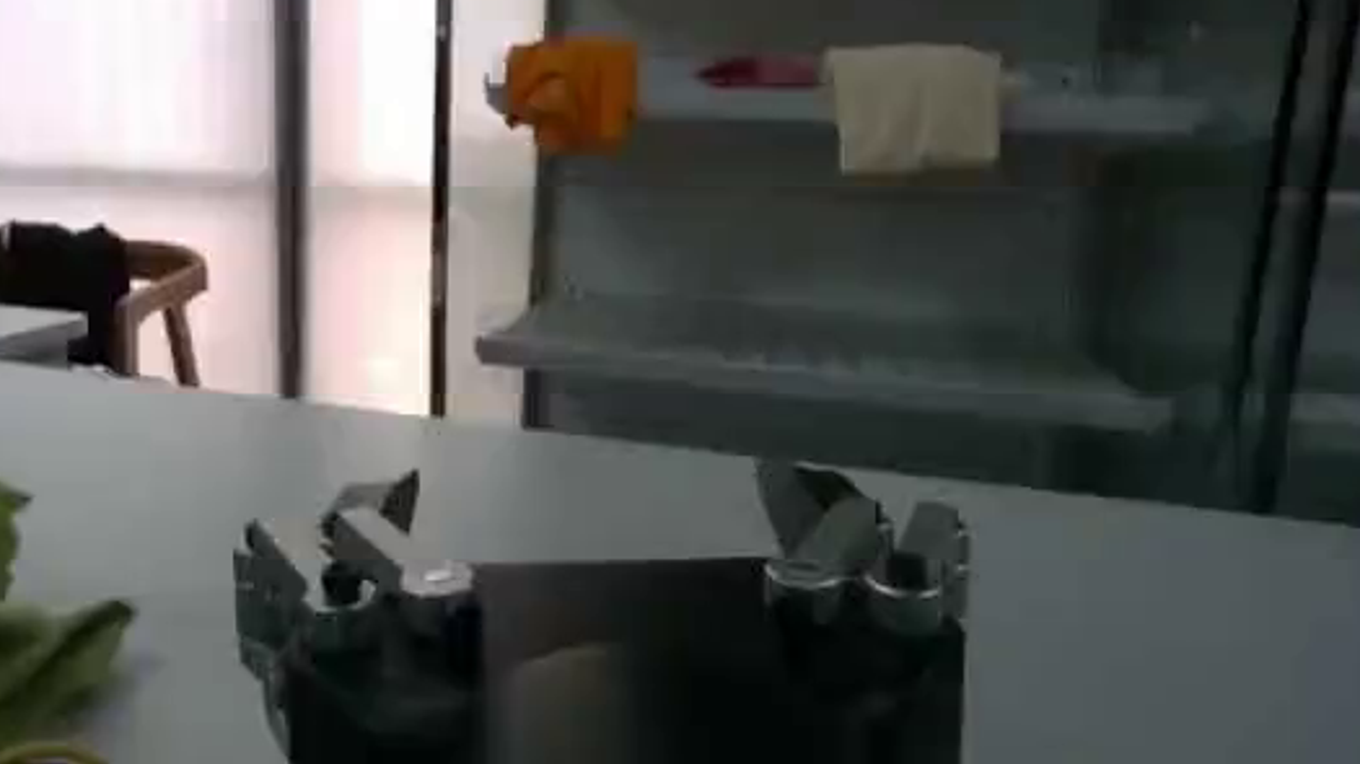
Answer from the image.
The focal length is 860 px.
- Let's figure out how wide the orange cloth at (571,86) is. (Unit: millimeters) Format: JSON
- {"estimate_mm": 189}
- Depth to the orange cloth at (571,86), please. (Unit: millimeters) Format: JSON
- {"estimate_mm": 1156}
